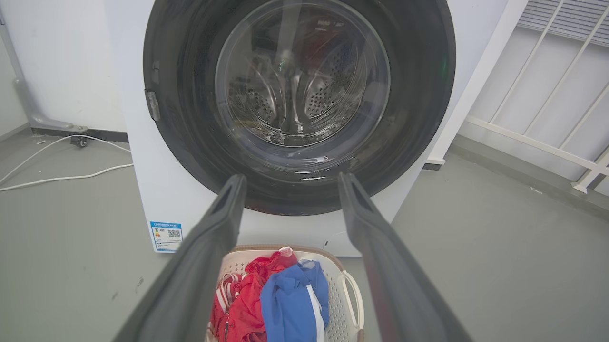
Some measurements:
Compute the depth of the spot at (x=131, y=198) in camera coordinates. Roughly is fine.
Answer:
The range from the camera to the spot at (x=131, y=198) is 30 inches.
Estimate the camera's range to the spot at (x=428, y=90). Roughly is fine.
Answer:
The range from the camera to the spot at (x=428, y=90) is 15 inches.
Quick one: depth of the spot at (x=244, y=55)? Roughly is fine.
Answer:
The distance from the camera to the spot at (x=244, y=55) is 15 inches.
